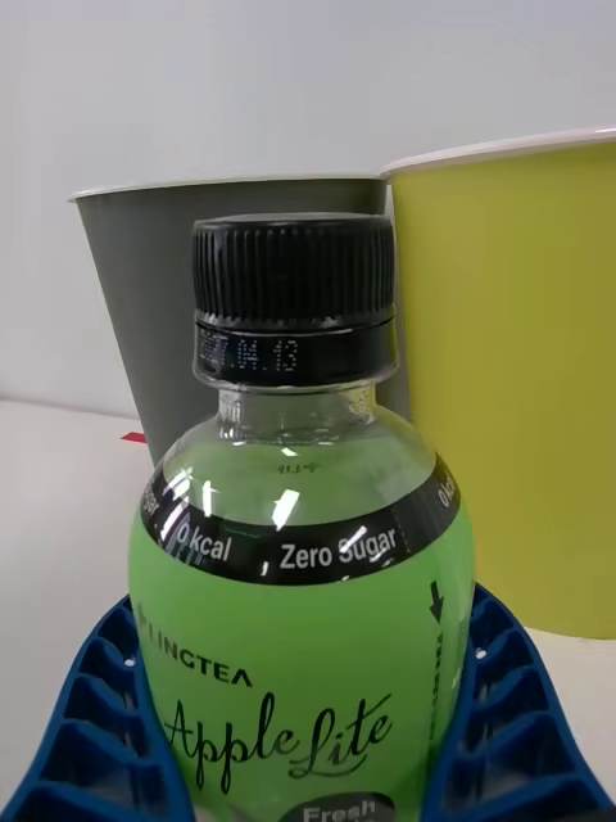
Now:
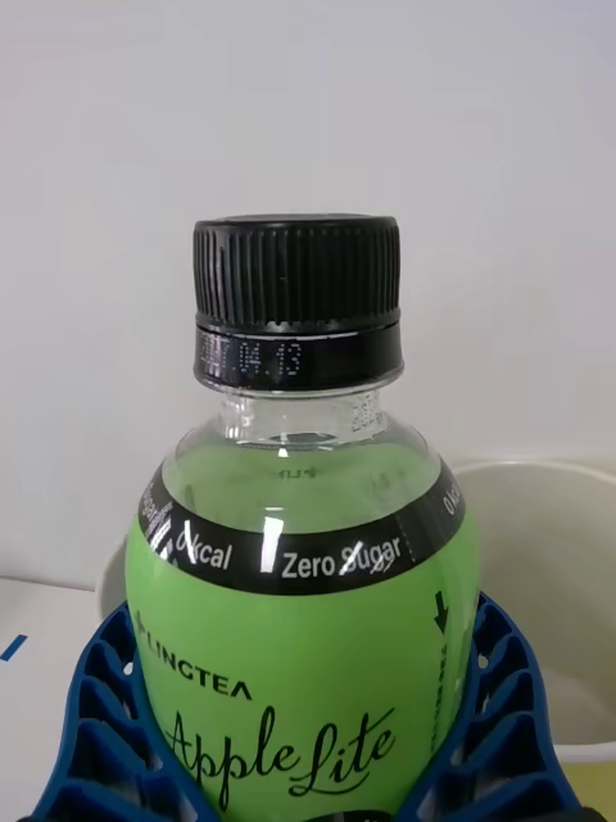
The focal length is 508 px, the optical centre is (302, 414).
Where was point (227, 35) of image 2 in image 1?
out of view
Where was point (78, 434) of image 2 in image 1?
[100, 156]
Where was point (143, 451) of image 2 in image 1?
[163, 177]
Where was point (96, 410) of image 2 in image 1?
[128, 116]
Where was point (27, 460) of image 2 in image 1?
[36, 199]
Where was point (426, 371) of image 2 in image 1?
[503, 30]
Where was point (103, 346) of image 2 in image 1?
[157, 21]
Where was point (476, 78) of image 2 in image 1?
out of view
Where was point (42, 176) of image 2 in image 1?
out of view
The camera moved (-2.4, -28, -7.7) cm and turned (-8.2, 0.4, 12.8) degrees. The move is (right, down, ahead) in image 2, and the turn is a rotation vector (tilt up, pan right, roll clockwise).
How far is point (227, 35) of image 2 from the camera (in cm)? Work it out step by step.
In image 1: out of view, so can't triangulate
Depth ≈ 29.4 cm
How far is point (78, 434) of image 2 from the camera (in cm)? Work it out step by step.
In image 1: (100, 156)
Lens distortion: small
Corrected for the turn = (100, 156) rotated by (8.2, -0.4, -12.8) degrees = (14, 115)
Parallax in y = 115 − 434 = -319 px
Pixels from centre = 115 − 414 = -299 px
Depth = (focal length × move down − pixels from centre × move ahead) ÷ parallax = (508 × (-28) − (-299) × (-7.7)) ÷ (-319) = (-14224 − 2302.3) ÷ (-319) = -16526.3 ÷ (-319) = 51.8 cm
